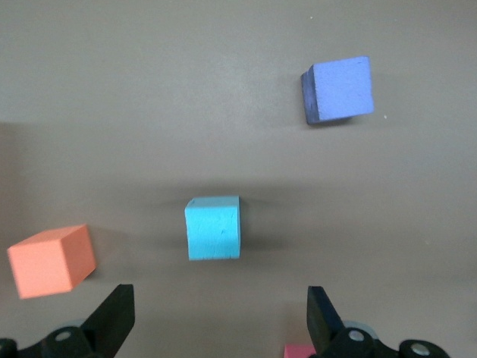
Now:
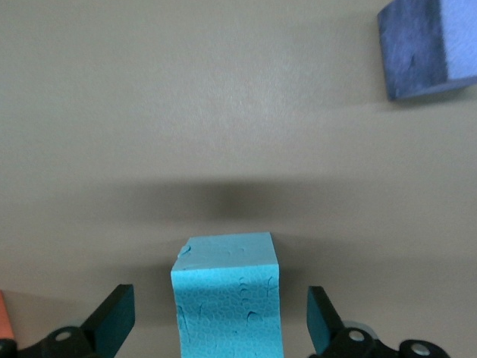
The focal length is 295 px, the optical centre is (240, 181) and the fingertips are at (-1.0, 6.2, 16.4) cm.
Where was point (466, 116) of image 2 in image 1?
[350, 134]
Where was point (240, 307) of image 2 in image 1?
[217, 228]
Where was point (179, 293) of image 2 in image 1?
[188, 219]
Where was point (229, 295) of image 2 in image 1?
[212, 221]
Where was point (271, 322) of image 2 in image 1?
[232, 236]
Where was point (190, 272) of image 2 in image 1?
[194, 209]
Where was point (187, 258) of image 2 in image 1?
[192, 204]
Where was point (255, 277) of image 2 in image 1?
[225, 213]
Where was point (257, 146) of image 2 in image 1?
[232, 147]
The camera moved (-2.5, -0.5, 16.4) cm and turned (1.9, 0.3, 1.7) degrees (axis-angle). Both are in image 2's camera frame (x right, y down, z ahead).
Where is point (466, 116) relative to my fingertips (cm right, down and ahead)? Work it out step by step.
In image 1: (350, 134)
Lens distortion: small
Without the rotation = (350, 134) rotated by (-1.9, -0.3, -1.7) degrees = (346, 141)
Shift in x = 346 - 466 = -120 px
Pixels from centre = 346 - 240 = 106 px
Depth = (focal length * move right - pixels from centre * move ahead) / shift = (295 * (-2.5) - 106 * 16.4) / (-120) = (-737.5 - 1738.4) / (-120) = -2475.9 / (-120) = 20.6 cm
Right of the camera = (x - centre x) * depth / focal length = (466 - 240) * 20.6 / 295 = 15.8 cm
Down from the camera = (y - centre y) * depth / focal length = (116 - 181) * 20.6 / 295 = -4.5 cm
From the fingertips = (right, down, depth) - fingertips = (15.8, -4.5, 20.6) - (-1.0, 6.2, 16.4) = (16.8, -10.7, 4.2) cm
Between the fingers? no
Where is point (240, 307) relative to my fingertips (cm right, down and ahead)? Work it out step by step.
In image 1: (217, 228)
Lens distortion: small
Without the rotation = (217, 228) rotated by (-1.9, -0.3, -1.7) degrees = (217, 239)
Shift in y = 239 - 307 = -68 px
Pixels from centre = 239 - 181 = 58 px
Depth = (focal length * move down - pixels from centre * move ahead) / shift = (295 * (-0.5) - 58 * 16.4) / (-68) = (-147.5 - 951.2) / (-68) = -1098.7 / (-68) = 16.2 cm
Right of the camera = (x - centre x) * depth / focal length = (240 - 240) * 16.2 / 295 = 0.0 cm
Down from the camera = (y - centre y) * depth / focal length = (307 - 181) * 16.2 / 295 = 6.9 cm
From the fingertips = (right, down, depth) - fingertips = (0.0, 6.9, 16.2) - (-1.0, 6.2, 16.4) = (1.0, 0.7, -0.2) cm
Between the fingers? yes
